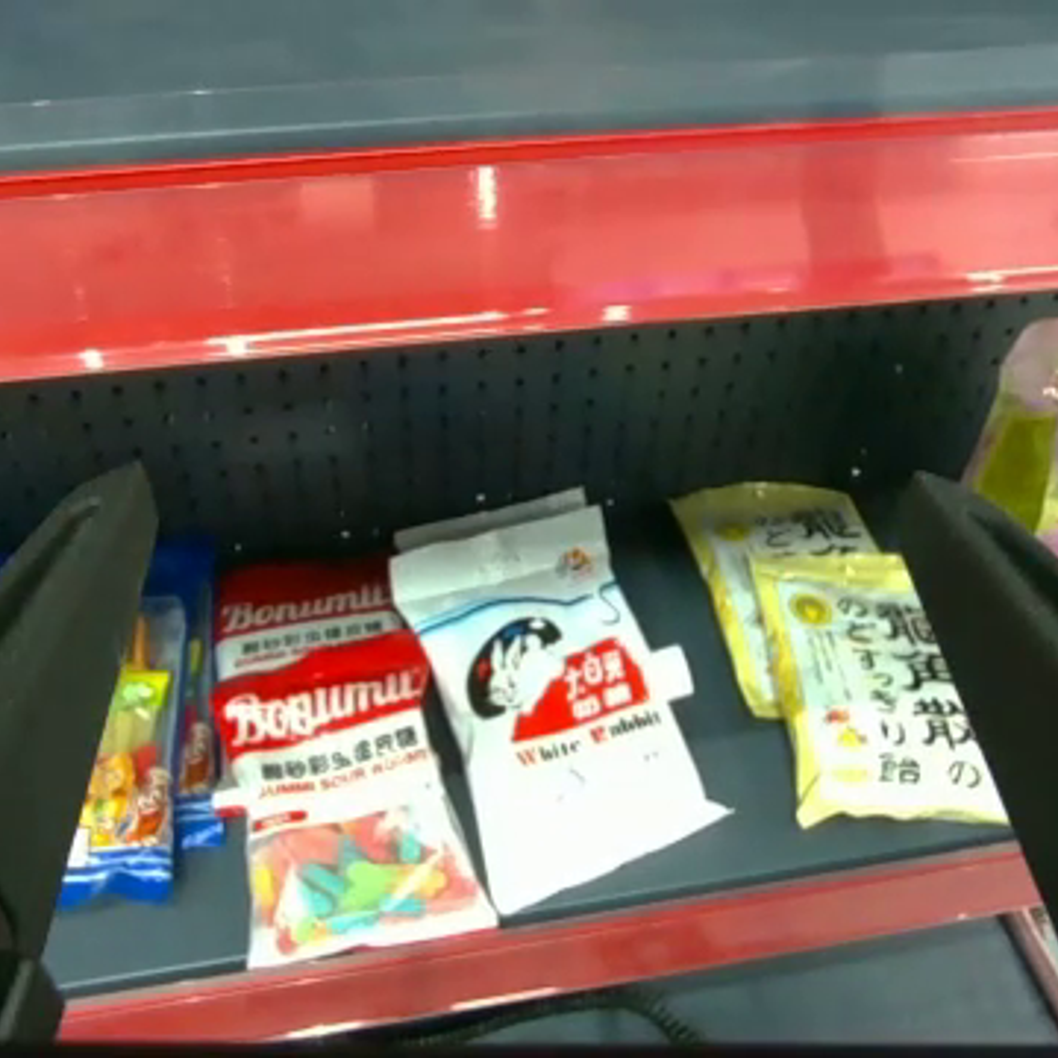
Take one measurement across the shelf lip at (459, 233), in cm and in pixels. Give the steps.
Physical size ≈ 3.9 cm
Endpoints: (453, 144), (467, 340)
Size in the image = √((467 - 453)² + (340 - 144)²) = 196 px
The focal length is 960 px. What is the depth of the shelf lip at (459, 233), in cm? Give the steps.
Distance from the camera = focal length · physical size / size in the image = 960 · 3.9 / 196 = 19.1 cm
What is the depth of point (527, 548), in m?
0.62
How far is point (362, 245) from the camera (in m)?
0.19
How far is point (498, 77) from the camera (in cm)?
19.5
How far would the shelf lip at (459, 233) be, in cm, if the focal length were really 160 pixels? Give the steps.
Distance from the camera = focal length · physical size / size in the image = 160 · 3.9 / 196 = 3.2 cm
